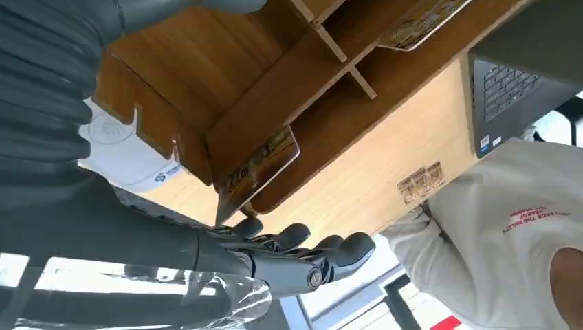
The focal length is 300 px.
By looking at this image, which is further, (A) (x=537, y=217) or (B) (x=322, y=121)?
(A) (x=537, y=217)

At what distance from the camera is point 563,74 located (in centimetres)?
25.9

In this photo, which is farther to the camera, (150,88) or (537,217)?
(537,217)

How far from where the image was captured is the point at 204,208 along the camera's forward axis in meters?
0.364

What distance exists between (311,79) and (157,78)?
10.2 centimetres

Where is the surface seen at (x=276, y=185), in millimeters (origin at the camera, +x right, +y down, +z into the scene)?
(-9, 11, 181)

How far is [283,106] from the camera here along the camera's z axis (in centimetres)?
16.9

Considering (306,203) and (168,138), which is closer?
(168,138)

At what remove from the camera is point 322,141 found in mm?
177

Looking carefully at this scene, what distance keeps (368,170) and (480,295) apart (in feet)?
1.561

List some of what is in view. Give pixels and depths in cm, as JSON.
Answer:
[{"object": "card", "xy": [258, 170], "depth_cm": 15.2}, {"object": "white sensor", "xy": [127, 155], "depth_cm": 24.3}]

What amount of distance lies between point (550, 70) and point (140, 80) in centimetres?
34.2

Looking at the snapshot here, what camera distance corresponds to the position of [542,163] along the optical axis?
686mm

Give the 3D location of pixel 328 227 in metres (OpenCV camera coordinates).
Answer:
(0.064, 0.105, 0.514)

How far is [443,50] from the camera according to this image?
15.5cm

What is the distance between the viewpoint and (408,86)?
157 mm

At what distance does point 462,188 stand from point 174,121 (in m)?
0.745

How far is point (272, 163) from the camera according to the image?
0.478 feet
